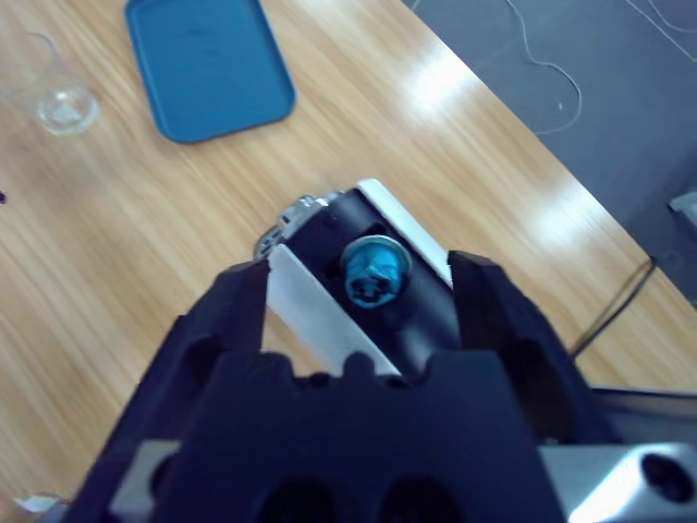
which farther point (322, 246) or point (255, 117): point (255, 117)
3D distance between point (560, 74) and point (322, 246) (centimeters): 188.5
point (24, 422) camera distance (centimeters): 30.9
